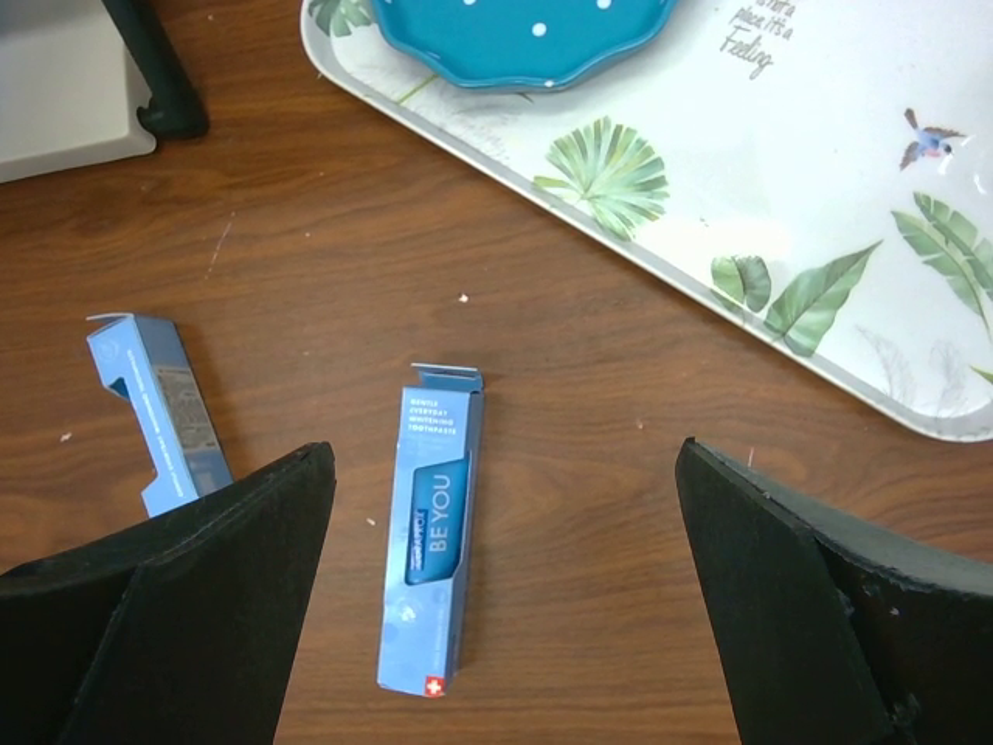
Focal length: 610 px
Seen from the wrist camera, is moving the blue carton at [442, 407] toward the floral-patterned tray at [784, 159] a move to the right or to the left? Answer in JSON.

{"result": "right"}

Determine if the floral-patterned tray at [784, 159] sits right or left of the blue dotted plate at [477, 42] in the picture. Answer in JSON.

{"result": "right"}

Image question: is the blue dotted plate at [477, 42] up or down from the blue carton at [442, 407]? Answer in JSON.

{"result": "up"}

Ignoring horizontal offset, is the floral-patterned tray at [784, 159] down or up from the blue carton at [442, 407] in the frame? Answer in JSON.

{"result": "up"}

